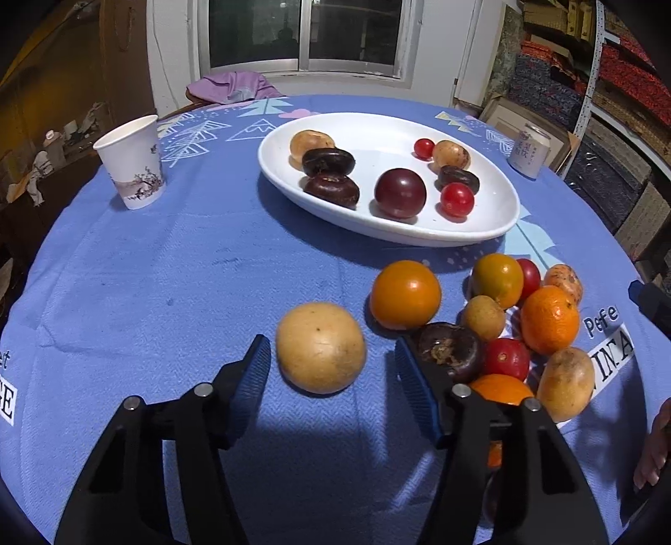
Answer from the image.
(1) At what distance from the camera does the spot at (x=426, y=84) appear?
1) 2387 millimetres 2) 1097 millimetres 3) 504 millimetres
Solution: 2
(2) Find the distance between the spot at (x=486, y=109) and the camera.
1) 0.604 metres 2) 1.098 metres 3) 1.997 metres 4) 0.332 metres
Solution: 2
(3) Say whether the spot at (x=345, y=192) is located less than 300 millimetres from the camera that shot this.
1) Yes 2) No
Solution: 1
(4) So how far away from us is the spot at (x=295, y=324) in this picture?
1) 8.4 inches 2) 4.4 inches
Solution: 2
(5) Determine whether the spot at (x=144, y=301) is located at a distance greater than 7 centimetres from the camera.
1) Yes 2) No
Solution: 1
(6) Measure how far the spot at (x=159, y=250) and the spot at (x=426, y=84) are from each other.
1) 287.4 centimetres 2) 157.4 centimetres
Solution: 2
